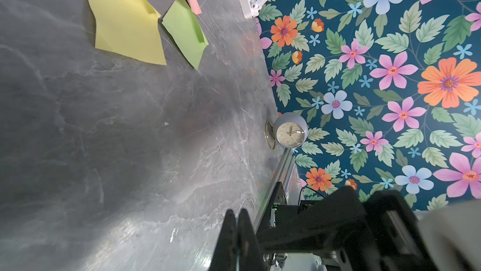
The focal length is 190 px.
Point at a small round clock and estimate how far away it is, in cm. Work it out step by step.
Position in the image: (290, 132)
Endpoints: (274, 122), (306, 138)
Size in the image = √((306 − 274)² + (138 − 122)²) = 36 px
Physical size ≈ 8.7 cm
Depth = focal length × physical size / size in the image = 190 × 8.7 / 36 = 45.9 cm
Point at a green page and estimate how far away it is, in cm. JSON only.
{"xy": [180, 21], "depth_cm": 26.9}
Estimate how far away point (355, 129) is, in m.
0.613
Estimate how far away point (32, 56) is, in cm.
13.0
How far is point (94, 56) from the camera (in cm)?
16.5
